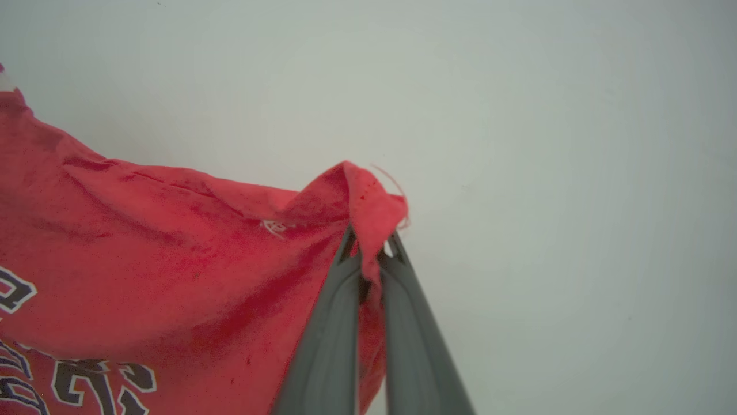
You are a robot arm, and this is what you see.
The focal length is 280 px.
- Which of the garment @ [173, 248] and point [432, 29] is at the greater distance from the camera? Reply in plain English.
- It's point [432, 29].
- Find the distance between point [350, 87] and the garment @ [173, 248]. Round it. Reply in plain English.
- It comes to 0.23m.
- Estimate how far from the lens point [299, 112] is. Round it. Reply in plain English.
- I'd estimate 0.33m.
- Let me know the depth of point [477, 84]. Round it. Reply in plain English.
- I'd say 0.29m.
